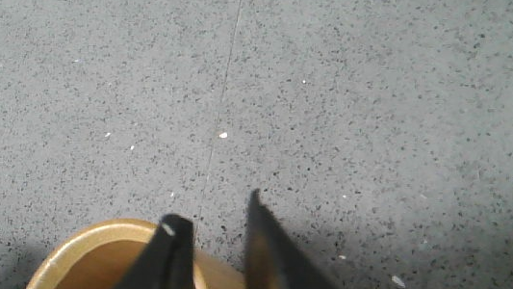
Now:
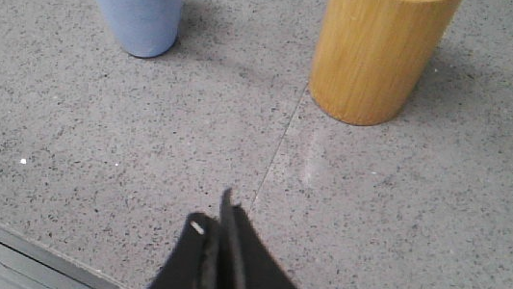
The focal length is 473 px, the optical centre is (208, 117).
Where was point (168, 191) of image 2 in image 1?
out of view
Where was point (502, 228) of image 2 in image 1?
out of view
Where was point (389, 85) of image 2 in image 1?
out of view
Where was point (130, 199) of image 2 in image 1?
out of view
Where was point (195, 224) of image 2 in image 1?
on the gripper
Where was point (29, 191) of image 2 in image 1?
out of view
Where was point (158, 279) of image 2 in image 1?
on the gripper
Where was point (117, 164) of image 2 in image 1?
out of view
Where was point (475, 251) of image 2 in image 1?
out of view
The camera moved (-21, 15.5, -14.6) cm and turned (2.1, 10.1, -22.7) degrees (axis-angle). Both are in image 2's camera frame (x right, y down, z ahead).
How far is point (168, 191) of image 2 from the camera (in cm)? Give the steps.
In image 1: out of view, so can't triangulate
Depth by eye: about 35.5 cm
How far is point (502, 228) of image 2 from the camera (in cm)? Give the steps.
In image 1: out of view, so can't triangulate
Depth by eye: about 33.1 cm
